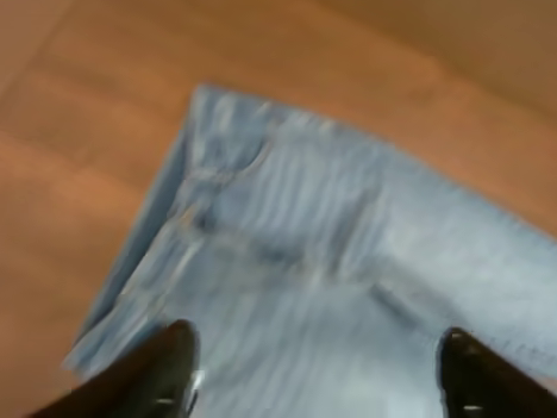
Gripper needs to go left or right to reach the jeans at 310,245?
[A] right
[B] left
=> [B]
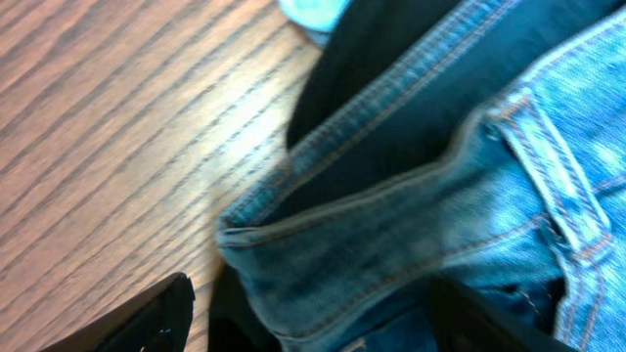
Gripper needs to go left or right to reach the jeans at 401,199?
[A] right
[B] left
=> [A]
